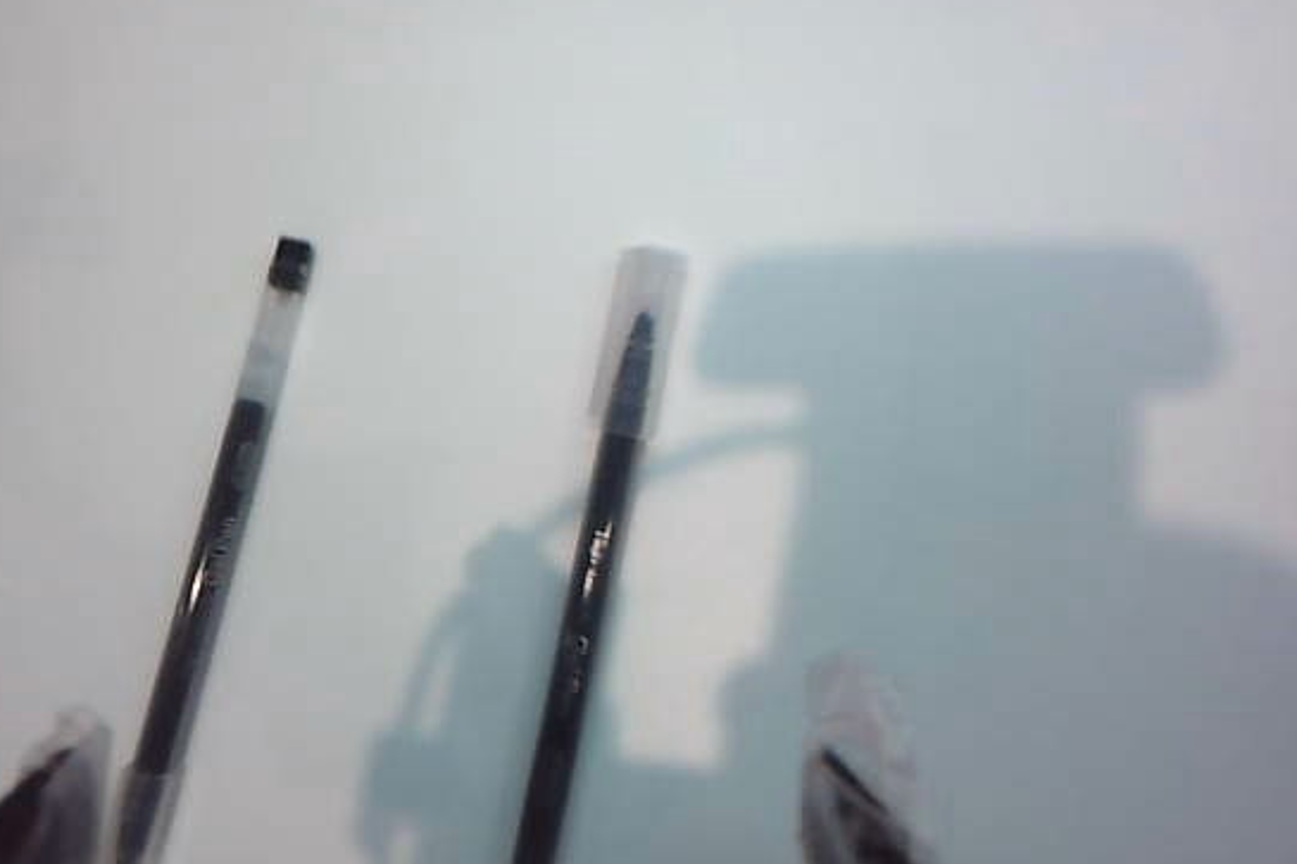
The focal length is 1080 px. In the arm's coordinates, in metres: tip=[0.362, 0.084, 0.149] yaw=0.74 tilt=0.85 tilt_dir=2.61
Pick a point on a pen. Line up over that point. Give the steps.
Pen: at (634, 362)
Where the gripper would land: (698, 700)
Offset right in the picture ≈ -0.011 m
Offset up in the picture ≈ 0.063 m
Picture right, in the arm's axes = (cos(yaw), sin(yaw)) = (cos(0.74), sin(0.74)) = (0.738, 0.674)
Picture up, in the arm's axes = (-sin(yaw), cos(yaw)) = (-0.674, 0.738)
Move = offset right × picture right + offset up × picture up = -0.011 × (0.738, 0.674) + 0.063 × (-0.674, 0.738) = (-0.051, 0.039) m
Goal = tip + move = (0.362, 0.084) + (-0.051, 0.039) = (0.311, 0.123) m
Distance to move = √((-0.051)² + 0.039²) = 0.064 m
Lined up before moving (within 0.02 m)? 0.064 ≥ 0.02, so no
